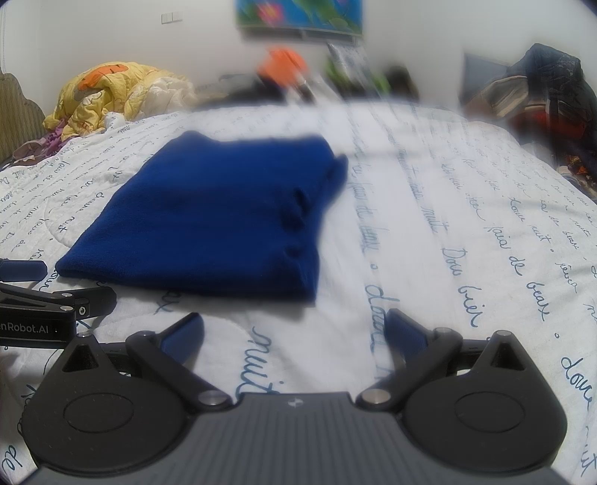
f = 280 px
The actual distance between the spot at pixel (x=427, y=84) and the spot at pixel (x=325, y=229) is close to 2781 mm.
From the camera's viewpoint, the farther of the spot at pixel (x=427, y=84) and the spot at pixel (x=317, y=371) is the spot at pixel (x=427, y=84).
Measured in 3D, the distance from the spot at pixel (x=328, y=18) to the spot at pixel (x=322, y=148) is 2516 mm.
